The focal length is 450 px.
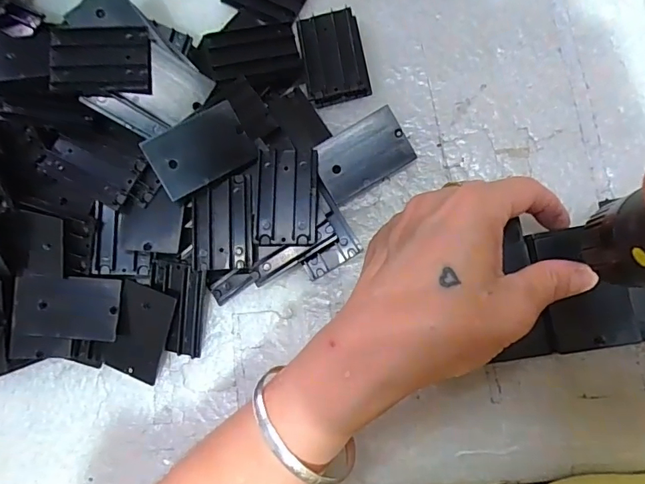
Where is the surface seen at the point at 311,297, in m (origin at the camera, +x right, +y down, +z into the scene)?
(-0.007, 0.033, 0.266)

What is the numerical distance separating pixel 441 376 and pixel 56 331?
220 millimetres

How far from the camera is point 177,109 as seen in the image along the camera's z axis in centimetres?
26.5

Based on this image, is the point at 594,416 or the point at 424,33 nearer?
the point at 594,416

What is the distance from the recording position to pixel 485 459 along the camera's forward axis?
0.780 ft

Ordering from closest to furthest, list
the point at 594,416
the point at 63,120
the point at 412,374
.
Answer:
the point at 412,374, the point at 594,416, the point at 63,120

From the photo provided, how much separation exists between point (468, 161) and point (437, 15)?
9.6 centimetres

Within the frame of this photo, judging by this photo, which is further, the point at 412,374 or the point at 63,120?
the point at 63,120

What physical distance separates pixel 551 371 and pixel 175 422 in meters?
0.214

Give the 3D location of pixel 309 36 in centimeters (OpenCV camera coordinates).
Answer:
(-0.8, -12.8, 28.0)

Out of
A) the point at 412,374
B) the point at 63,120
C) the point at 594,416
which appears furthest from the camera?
the point at 63,120

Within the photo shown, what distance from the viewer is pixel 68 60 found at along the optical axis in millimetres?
250

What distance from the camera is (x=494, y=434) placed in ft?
0.781

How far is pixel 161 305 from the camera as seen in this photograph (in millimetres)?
265

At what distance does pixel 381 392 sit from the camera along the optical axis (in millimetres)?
172

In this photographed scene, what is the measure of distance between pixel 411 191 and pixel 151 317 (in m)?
0.172

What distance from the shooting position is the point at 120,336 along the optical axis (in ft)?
0.888

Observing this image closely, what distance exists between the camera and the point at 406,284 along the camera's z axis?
0.180 m

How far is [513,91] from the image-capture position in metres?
0.266

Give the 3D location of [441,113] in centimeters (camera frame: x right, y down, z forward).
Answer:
(7.2, -7.7, 27.1)

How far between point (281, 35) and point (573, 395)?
0.868 ft

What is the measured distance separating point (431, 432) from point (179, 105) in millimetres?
233
